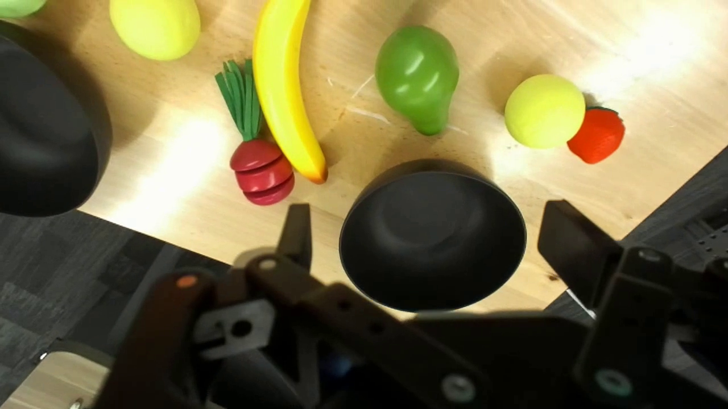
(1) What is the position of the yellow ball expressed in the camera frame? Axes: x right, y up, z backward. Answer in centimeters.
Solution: [13.8, 7.3, -32.2]
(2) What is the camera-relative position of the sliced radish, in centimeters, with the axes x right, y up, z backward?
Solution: [-8.9, 2.8, -36.4]
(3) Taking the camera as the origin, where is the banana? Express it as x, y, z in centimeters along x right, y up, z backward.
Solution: [-6.8, 9.1, -32.9]
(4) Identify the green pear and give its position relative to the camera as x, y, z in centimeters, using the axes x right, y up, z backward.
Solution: [3.7, 9.2, -28.9]
